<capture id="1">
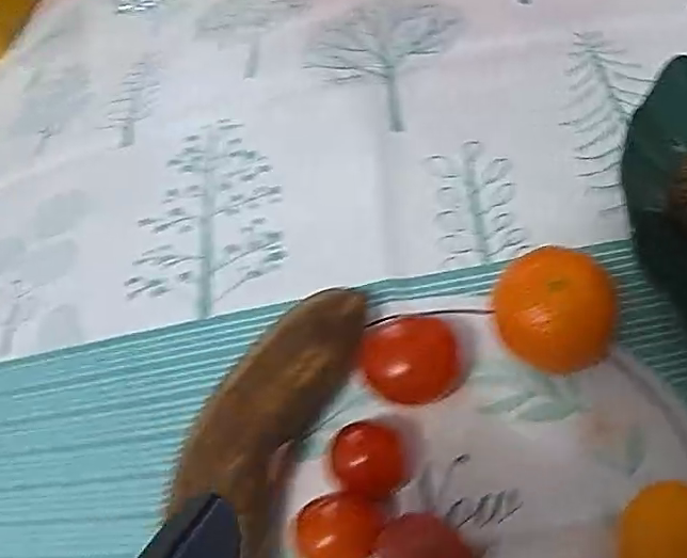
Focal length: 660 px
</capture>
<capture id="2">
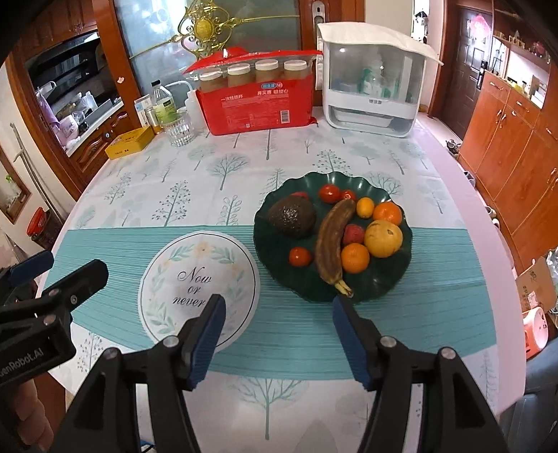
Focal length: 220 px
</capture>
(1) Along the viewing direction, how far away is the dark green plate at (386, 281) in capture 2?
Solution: 0.252 m
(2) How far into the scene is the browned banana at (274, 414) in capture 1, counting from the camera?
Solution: 0.226 m
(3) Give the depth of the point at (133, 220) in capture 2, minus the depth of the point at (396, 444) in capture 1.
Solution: 0.176 m
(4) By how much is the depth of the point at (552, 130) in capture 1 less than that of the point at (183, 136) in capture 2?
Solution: 0.254 m
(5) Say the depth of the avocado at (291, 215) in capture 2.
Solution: 0.295 m
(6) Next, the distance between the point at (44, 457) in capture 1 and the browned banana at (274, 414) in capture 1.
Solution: 0.134 m
